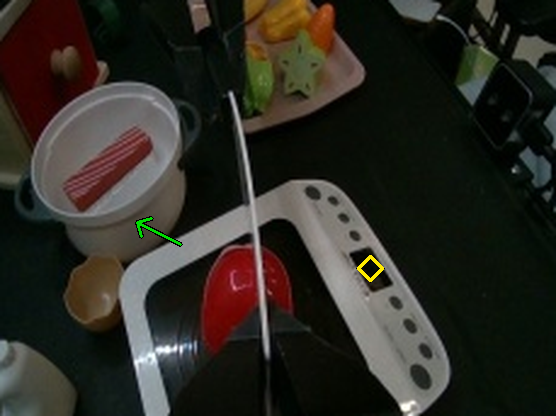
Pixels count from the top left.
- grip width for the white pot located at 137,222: 11.2 cm.
